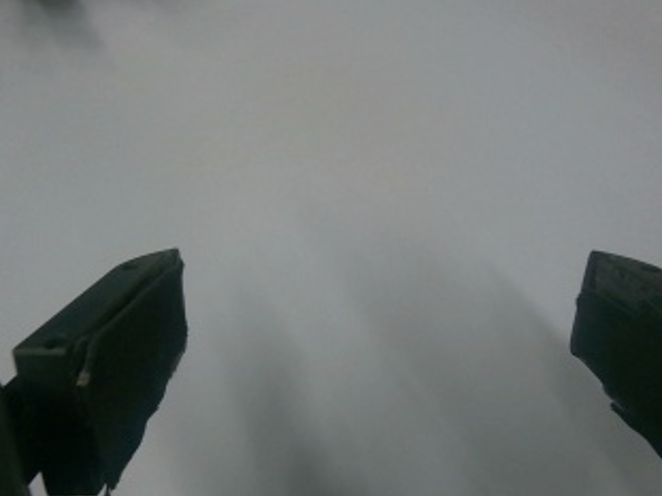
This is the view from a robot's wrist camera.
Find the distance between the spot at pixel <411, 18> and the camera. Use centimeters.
27.2 centimeters

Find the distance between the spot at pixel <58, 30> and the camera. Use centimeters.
27.4 centimeters

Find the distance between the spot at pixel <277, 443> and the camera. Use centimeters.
13.3 centimeters

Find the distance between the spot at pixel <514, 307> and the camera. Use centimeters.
15.7 centimeters

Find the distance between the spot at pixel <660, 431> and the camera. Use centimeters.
7.1 centimeters

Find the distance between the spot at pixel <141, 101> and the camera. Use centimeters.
23.1 centimeters

